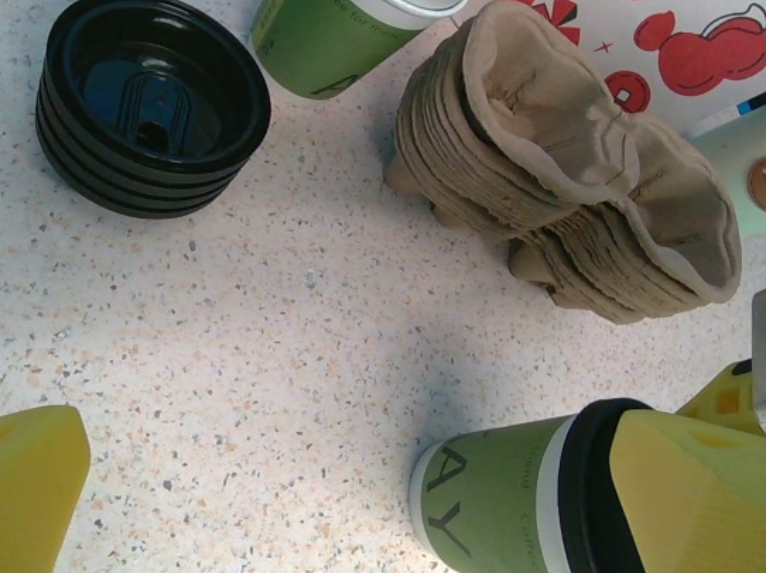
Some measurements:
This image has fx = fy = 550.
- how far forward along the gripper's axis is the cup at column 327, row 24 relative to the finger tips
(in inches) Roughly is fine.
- The cup at column 327, row 24 lies ahead of the gripper tips, along the gripper axis, by 8in.
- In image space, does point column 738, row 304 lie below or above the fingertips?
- Point column 738, row 304 appears above the fingertips in the image.
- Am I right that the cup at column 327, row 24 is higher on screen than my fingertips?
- Yes.
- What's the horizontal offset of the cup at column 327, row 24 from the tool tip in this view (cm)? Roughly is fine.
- The sideways correction needed to align the end effector with the cup at column 327, row 24 is 1cm to the left.
